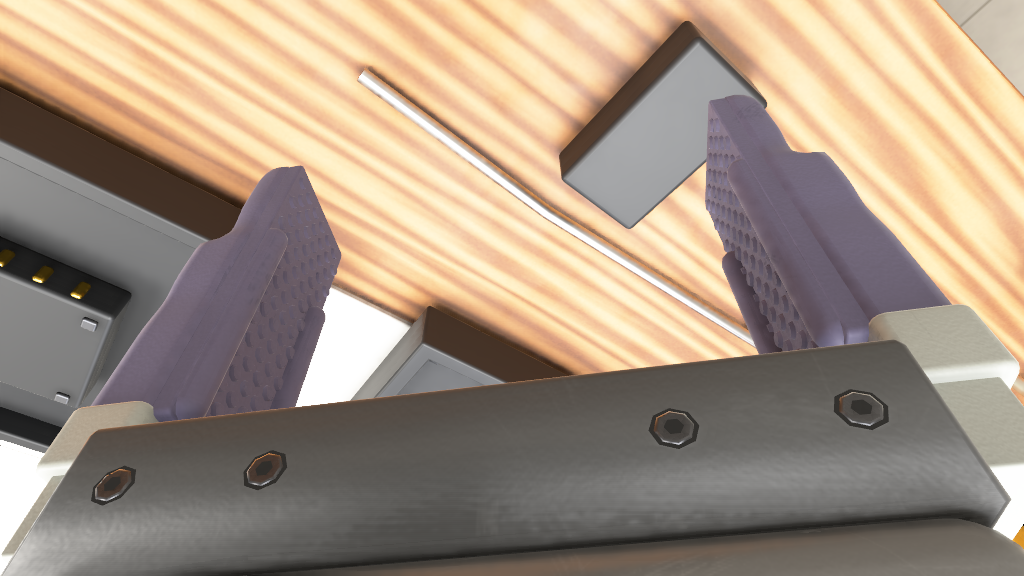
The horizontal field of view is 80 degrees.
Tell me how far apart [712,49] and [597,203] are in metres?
0.09

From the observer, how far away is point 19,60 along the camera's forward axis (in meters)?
0.30

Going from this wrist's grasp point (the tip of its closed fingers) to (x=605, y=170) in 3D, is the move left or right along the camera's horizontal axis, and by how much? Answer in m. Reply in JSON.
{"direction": "right", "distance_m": 0.047}

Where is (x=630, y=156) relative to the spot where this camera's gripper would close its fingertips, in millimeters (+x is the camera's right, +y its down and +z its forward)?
(58, -38, 146)

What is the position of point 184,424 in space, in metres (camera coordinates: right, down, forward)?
(-0.039, 0.016, 0.073)

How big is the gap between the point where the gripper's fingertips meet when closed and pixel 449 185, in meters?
0.19

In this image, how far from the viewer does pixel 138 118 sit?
31.6 centimetres

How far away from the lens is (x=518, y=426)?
2.55 inches

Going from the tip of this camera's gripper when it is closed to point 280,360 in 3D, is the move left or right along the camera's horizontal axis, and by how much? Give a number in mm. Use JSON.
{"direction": "left", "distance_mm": 46}

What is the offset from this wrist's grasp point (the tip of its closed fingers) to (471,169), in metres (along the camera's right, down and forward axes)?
(-0.021, -0.039, 0.182)

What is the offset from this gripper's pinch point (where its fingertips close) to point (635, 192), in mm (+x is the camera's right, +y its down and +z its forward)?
(63, -23, 158)

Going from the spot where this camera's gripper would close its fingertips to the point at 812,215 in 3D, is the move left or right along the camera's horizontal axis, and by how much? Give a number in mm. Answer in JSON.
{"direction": "right", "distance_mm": 49}

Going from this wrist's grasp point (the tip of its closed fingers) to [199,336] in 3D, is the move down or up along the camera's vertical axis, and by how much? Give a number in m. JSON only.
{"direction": "down", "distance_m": 0.034}

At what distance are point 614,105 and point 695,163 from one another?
0.05 meters

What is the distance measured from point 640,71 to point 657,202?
0.211 feet

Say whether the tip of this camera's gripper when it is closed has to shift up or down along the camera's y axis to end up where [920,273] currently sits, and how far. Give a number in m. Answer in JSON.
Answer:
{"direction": "down", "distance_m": 0.024}

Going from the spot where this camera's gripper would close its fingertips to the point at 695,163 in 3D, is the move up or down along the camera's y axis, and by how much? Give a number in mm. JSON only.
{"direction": "up", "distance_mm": 35}

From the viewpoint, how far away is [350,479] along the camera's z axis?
2.49 inches

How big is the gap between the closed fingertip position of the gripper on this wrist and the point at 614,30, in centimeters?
17.2

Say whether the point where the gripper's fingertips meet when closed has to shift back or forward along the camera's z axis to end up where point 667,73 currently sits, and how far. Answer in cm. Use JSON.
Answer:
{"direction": "forward", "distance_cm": 12.0}
